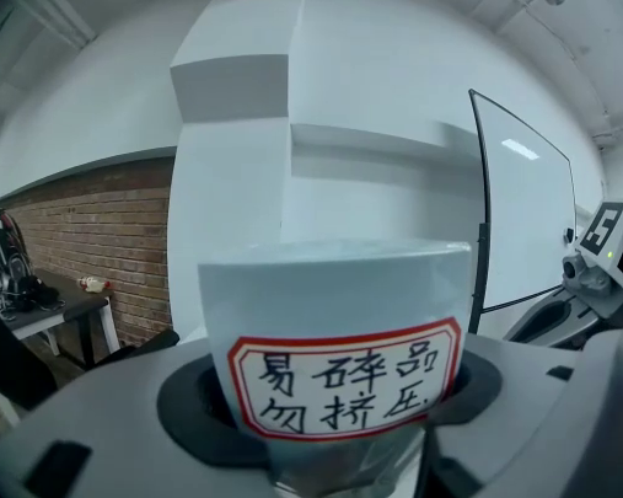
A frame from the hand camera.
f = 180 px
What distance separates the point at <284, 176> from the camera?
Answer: It's 56.9 cm away.
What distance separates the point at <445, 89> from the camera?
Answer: It's 57.5 cm away.
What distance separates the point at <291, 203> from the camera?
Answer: It's 75.9 cm away.
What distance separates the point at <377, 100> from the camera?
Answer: It's 57.7 cm away.
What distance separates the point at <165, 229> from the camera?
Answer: It's 75.6 cm away.
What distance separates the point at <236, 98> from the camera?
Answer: It's 49.4 cm away.
